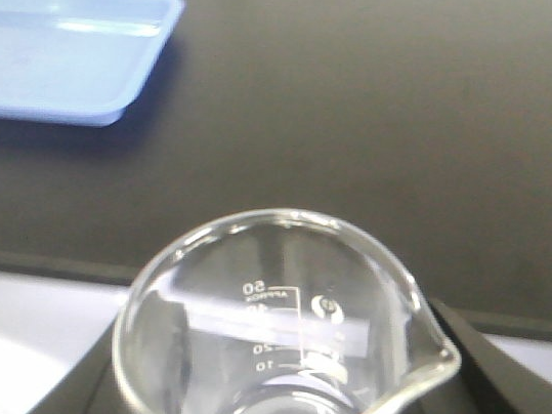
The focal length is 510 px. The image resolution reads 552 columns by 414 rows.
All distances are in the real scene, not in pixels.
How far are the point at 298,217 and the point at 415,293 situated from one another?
31 millimetres

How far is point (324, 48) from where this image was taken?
0.595 m

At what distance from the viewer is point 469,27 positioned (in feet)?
2.125

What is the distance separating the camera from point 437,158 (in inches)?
18.02

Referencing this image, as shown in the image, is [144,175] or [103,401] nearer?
[103,401]

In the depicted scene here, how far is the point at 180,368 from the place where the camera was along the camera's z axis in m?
0.105

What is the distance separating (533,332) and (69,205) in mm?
350

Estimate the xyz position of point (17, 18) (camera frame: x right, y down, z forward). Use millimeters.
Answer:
(-313, -228, 622)

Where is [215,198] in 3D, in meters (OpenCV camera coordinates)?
(-0.049, -0.007, 0.414)

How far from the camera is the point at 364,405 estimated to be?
0.111 m

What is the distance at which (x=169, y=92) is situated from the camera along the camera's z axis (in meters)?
0.518

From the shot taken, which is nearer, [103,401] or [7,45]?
[103,401]

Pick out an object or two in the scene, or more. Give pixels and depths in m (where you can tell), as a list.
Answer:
- small clear glass beaker (282,342)
- black worktop (384,137): 0.477 m

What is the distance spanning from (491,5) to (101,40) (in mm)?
513

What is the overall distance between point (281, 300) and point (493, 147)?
16.10 inches

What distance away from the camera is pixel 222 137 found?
0.469 m

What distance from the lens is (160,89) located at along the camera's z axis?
1.709 feet

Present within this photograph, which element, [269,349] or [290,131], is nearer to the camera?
[269,349]
